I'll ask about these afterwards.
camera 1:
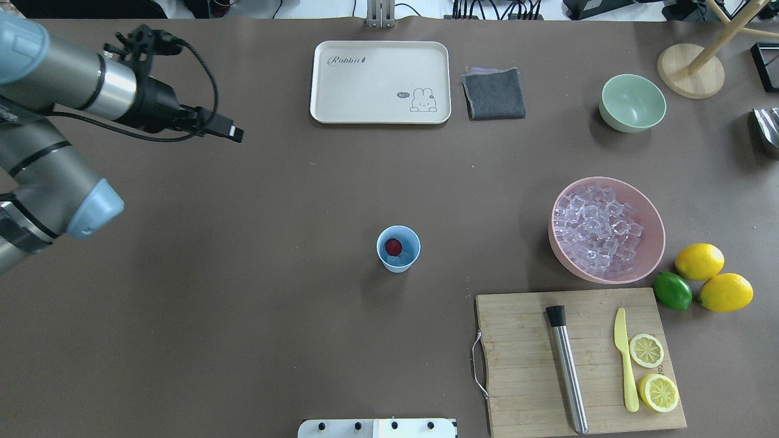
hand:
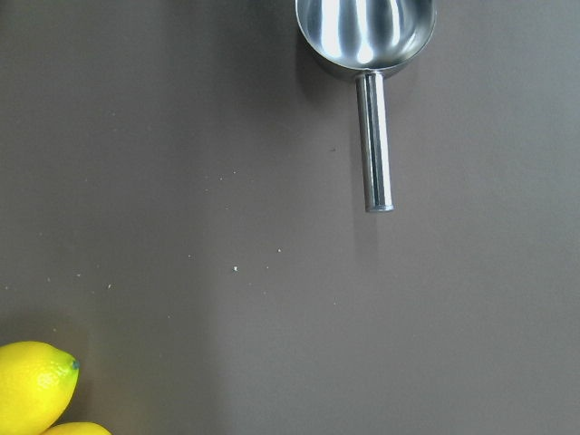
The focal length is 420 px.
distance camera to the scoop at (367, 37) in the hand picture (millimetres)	308
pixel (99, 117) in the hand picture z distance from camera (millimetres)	319
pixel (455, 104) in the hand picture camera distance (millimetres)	334
